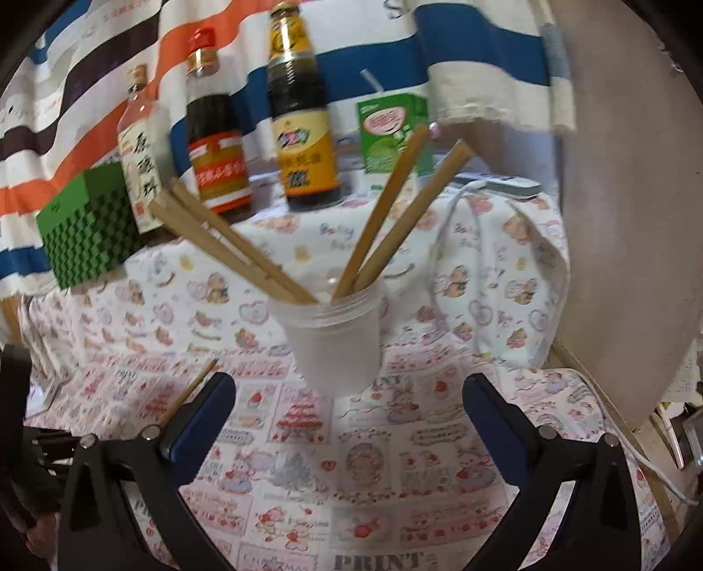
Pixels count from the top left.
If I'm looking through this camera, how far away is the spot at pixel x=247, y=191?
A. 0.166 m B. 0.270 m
B.
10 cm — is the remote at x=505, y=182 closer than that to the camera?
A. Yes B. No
B.
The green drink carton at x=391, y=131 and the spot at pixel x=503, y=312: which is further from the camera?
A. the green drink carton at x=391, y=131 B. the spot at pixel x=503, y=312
B.
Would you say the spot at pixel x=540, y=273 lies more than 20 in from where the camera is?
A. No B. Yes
A.
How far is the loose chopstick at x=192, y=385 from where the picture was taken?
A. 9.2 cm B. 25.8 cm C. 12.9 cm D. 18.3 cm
B.
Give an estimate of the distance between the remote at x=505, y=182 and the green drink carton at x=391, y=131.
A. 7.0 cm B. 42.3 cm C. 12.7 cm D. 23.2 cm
C.
